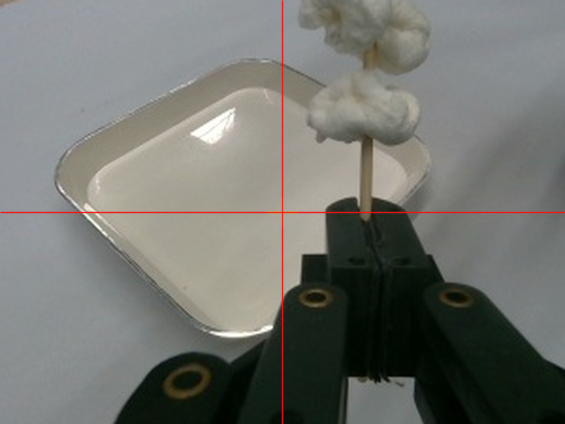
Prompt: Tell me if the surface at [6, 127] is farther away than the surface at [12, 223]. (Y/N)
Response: Y.

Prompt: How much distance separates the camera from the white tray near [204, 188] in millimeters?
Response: Looks like 222 mm.

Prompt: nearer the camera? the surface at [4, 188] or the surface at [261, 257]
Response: Going with the surface at [261, 257].

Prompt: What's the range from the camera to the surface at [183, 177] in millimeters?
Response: Roughly 228 mm from the viewpoint.

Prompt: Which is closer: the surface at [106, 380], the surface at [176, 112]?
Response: I'd say the surface at [106, 380].

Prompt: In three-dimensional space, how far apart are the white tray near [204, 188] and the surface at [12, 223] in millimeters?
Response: That's roughly 94 mm.

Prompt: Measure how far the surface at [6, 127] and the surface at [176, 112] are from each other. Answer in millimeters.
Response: Just about 104 mm.

